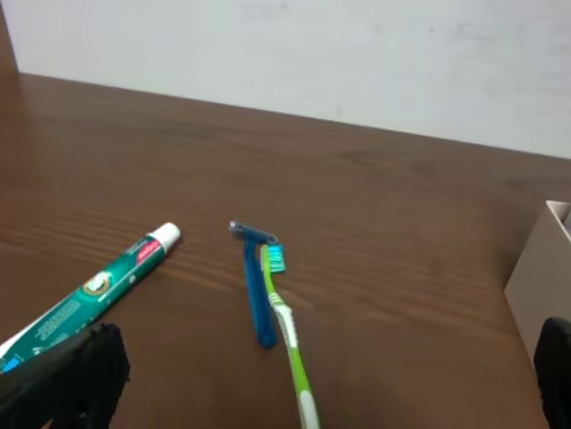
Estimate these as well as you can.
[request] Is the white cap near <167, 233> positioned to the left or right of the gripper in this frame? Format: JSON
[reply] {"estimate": "left"}
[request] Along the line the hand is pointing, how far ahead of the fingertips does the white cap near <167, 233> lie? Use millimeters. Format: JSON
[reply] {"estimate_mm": 224}
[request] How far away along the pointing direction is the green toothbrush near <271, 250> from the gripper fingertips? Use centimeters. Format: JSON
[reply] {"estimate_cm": 22.8}
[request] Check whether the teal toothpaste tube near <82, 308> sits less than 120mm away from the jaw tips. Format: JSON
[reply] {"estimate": false}
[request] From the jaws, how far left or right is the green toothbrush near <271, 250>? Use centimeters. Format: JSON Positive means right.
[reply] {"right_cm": -4.0}
